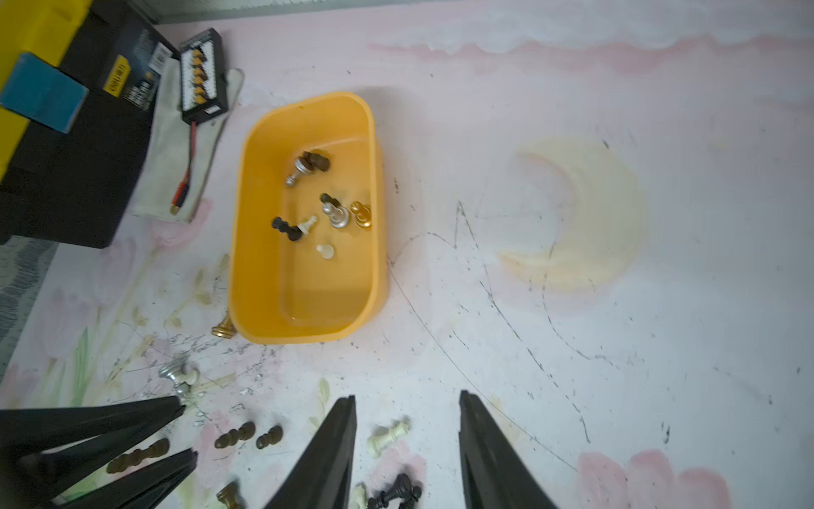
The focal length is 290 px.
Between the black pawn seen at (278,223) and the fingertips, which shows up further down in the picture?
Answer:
In the picture, the fingertips appear further down.
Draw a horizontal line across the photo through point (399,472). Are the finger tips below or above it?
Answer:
In the photo, the finger tips are above point (399,472).
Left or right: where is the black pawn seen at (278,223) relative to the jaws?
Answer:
Left for the black pawn seen at (278,223).
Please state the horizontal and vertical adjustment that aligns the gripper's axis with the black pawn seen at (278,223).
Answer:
Move 0.142 meters left and 0.032 meters down.
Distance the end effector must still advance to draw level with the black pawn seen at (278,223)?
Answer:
0.235 meters or so.
